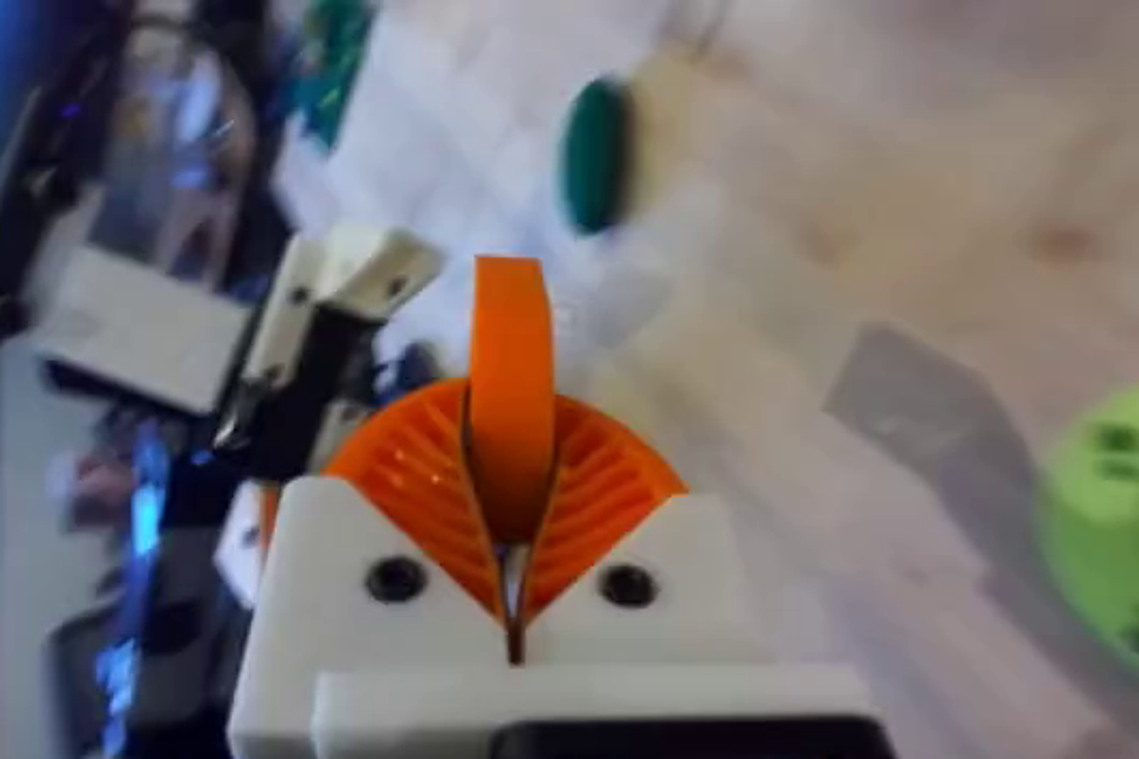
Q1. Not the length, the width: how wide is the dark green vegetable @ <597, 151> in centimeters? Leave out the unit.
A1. 4.4

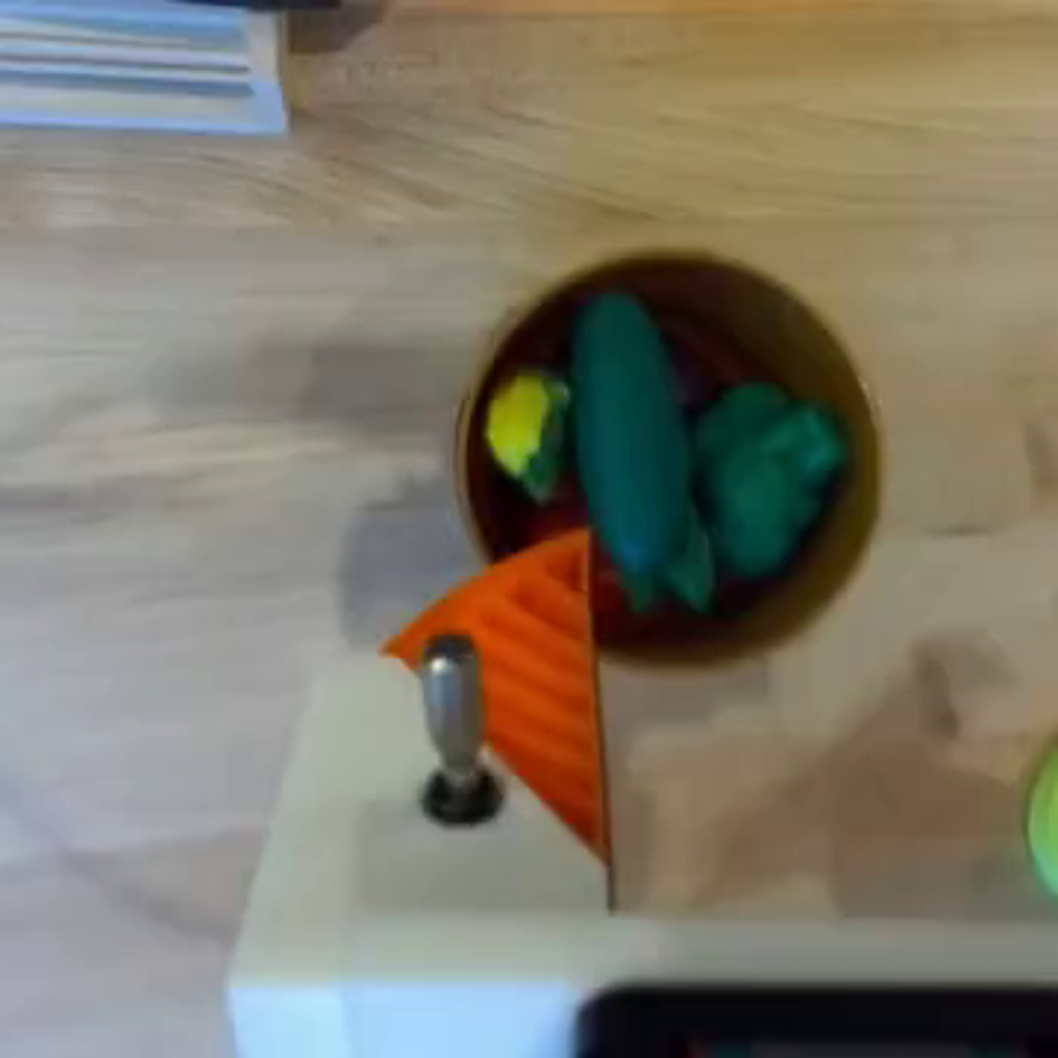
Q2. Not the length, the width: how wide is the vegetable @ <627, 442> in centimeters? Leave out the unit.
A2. 3.6

